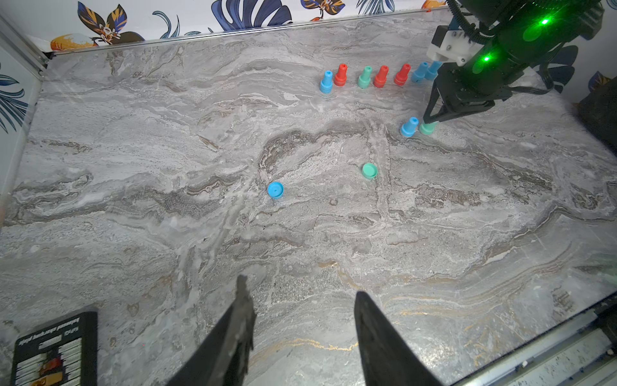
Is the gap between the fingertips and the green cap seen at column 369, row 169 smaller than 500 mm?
Yes
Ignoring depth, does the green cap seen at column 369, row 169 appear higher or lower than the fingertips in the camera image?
Higher
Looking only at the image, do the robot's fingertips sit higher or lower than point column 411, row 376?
Higher
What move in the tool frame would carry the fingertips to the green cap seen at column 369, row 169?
Right: 117 mm / down: 67 mm / forward: 289 mm
